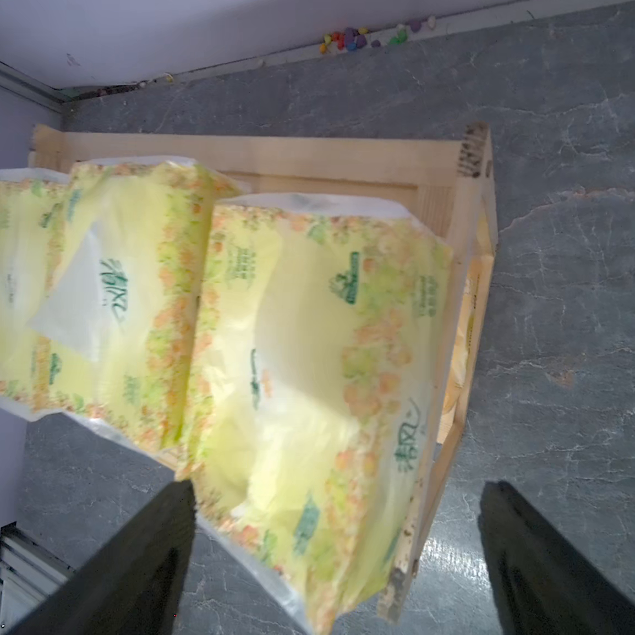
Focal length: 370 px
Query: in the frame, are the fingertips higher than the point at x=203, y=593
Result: Yes.
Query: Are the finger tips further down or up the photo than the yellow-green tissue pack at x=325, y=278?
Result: Down.
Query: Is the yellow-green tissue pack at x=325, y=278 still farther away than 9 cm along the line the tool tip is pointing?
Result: No.
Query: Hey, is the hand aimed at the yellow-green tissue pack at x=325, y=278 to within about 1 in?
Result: No.
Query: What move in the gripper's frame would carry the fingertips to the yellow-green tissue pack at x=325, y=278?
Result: 0.7 cm to the left, 3.8 cm up, 5.1 cm forward.
